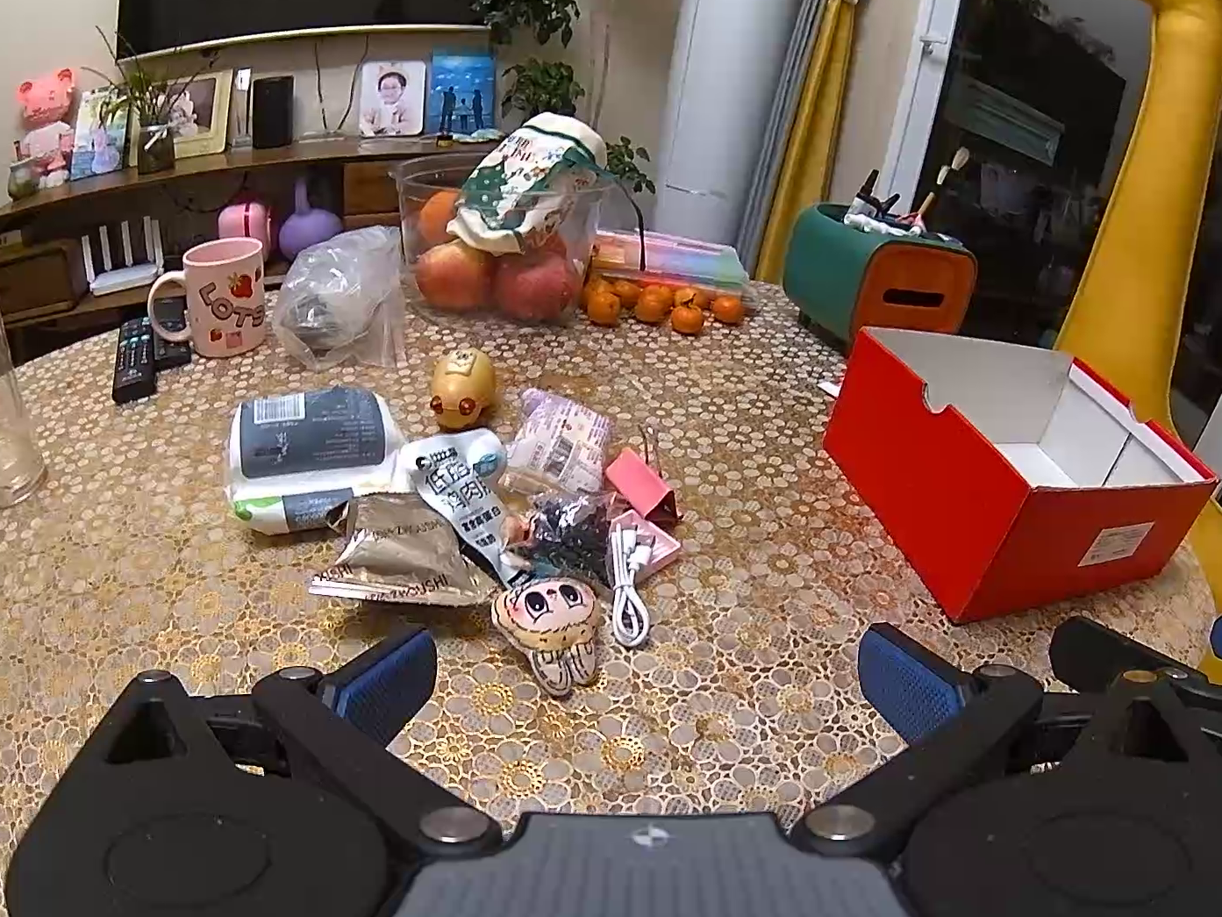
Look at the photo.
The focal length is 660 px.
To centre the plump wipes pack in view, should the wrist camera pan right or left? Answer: left
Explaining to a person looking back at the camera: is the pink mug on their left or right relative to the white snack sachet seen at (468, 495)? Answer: right
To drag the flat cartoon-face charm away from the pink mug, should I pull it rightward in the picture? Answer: yes
